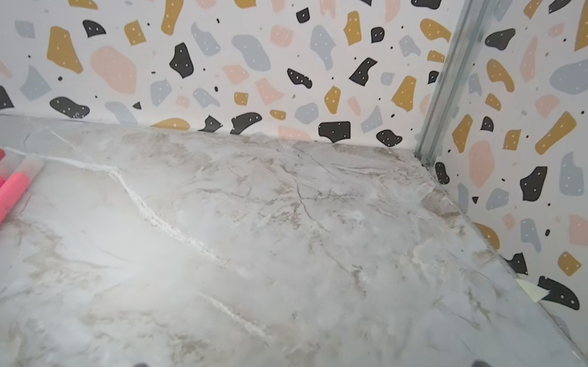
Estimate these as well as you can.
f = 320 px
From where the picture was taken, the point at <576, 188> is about 31.6 centimeters away.
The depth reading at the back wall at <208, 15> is 44.7 centimeters.
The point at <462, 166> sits 49.1 centimeters from the camera.
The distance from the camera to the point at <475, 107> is 47.0 centimeters.
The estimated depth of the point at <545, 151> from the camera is 35.4 centimeters.
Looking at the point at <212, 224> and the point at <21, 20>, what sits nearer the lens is the point at <212, 224>.
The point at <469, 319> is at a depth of 25.2 centimeters.
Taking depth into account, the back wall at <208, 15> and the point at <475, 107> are 40.4 centimeters apart.
